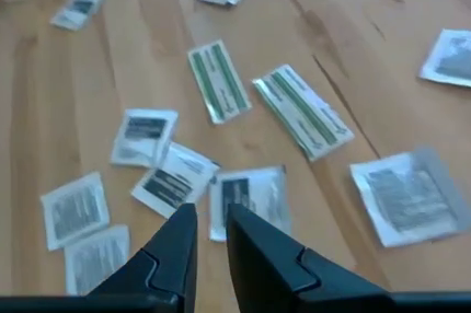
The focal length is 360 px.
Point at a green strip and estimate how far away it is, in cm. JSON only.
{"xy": [299, 102], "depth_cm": 27.9}
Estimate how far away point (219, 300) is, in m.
0.230
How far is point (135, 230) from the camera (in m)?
0.271
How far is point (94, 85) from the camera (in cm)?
36.4
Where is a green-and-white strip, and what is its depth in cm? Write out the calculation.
Pixel: (219, 81)
Edges: (200, 89), (236, 74)
Size in pixels = √((236 − 200)² + (89 − 74)²) = 39 px
Actual size ≈ 3.4 cm
Depth = focal length × actual size / size in pixels = 360 × 3.4 / 39 = 31.4 cm
